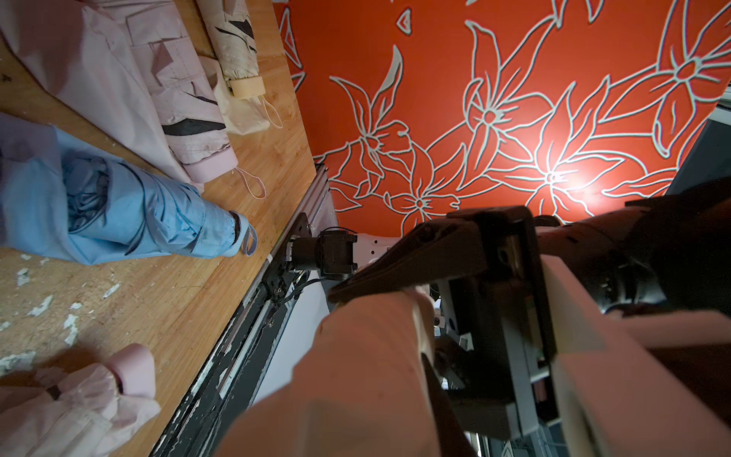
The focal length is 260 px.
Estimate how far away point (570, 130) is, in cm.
63.1
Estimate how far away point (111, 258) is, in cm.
20.8
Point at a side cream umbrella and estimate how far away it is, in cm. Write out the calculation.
Position in the image: (233, 42)
Opposite edges: (215, 52), (254, 39)
Size in the image = √((254 − 215)² + (52 − 39)²) = 41 px
Actual size ≈ 5.3 cm
Distance = focal length × actual size ÷ size in the image = 260 × 5.3 ÷ 41 = 33.6 cm
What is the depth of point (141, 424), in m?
0.19
